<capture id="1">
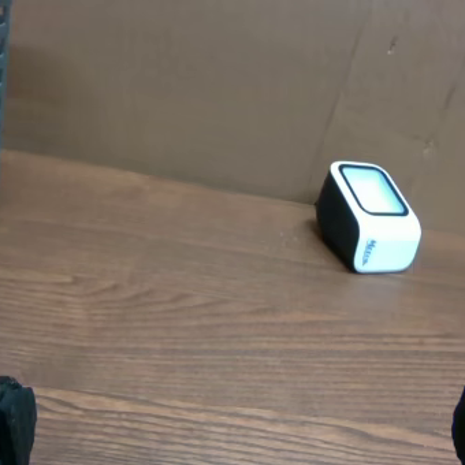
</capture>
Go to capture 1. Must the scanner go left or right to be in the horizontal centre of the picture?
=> Left.
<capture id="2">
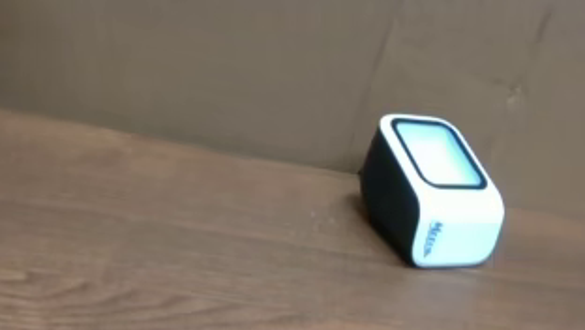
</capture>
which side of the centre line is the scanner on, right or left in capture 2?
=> Right.
